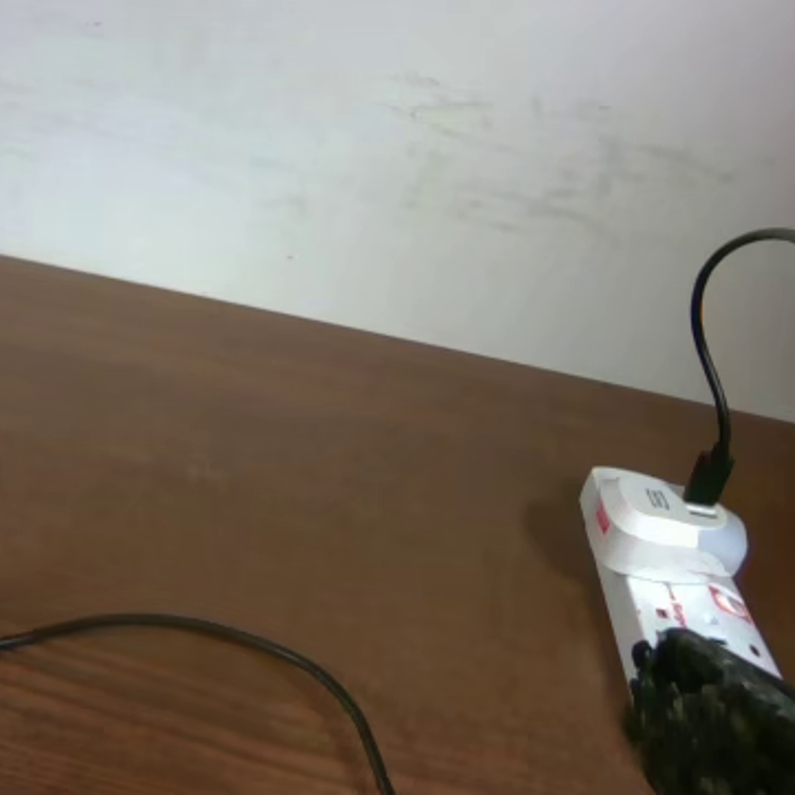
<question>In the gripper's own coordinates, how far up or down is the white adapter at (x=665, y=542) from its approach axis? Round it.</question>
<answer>down 13 cm</answer>
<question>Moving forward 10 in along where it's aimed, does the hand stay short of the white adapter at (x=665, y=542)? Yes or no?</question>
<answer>no</answer>
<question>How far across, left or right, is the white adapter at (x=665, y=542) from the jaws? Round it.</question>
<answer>right 17 cm</answer>
